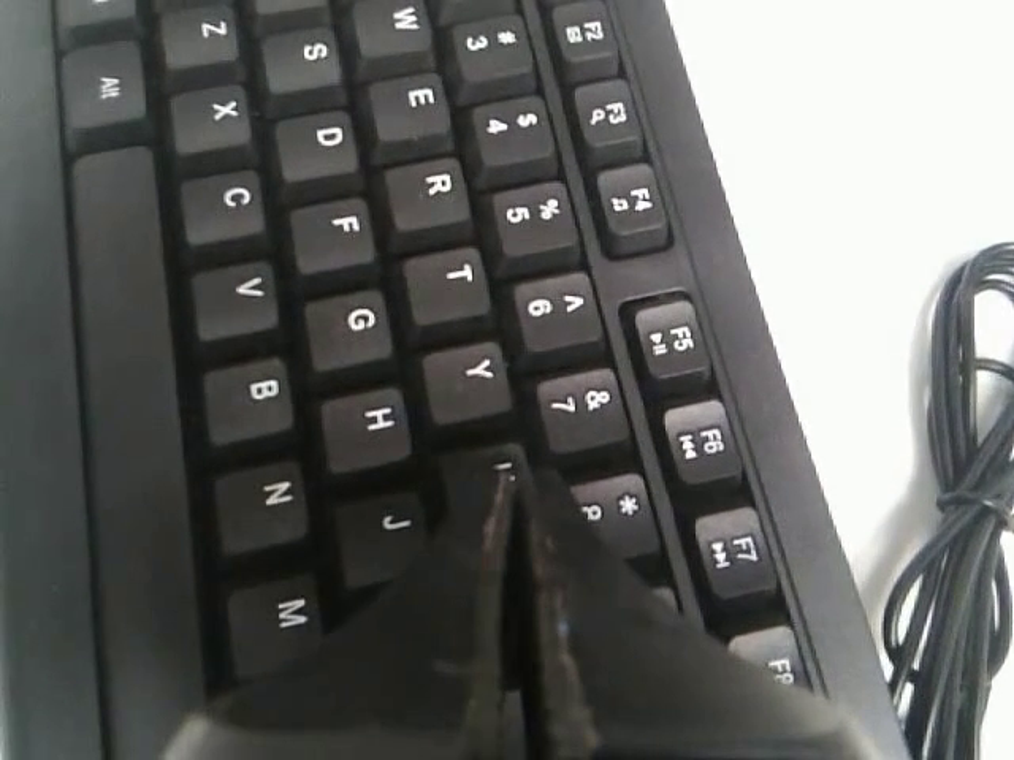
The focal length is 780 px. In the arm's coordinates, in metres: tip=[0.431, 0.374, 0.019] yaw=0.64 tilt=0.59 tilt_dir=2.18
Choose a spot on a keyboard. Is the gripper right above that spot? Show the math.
Keyboard: pixel (385, 241)
Spot straight below the gripper: (511, 564)
Gap right in the picture ≈ -0.024 m
Gap up in the picture ≈ 0.059 m
Picture right, in the arm's axes = (cos(yaw), sin(yaw)) = (cos(0.64), sin(0.64)) = (0.802, 0.597)
Picture up, in the arm's axes = (-sin(yaw), cos(yaw)) = (-0.597, 0.802)
Move = gap right · picture right + gap up · picture up = -0.024 · (0.802, 0.597) + 0.059 · (-0.597, 0.802) = (-0.054, 0.033) m
Target = tip + move = (0.431, 0.374) + (-0.054, 0.033) = (0.377, 0.407) m
Distance to move = √((-0.054)² + 0.033²) = 0.063 m
Lined up (within 0.02 m)? 0.063 ≥ 0.02, so no
